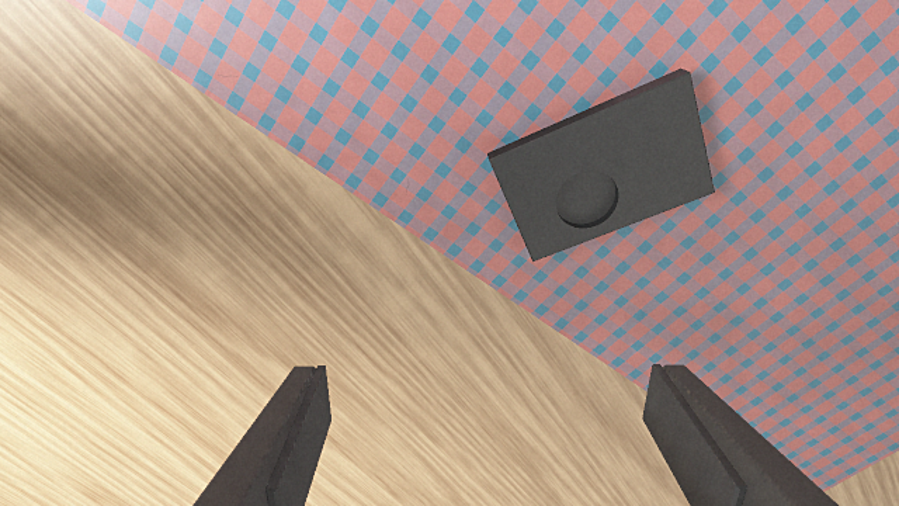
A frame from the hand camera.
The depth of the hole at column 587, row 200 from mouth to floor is 4 mm.
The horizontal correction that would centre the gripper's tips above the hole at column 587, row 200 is 44 mm.
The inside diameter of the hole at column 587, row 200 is 23 mm.
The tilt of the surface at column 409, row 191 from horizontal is 0°.
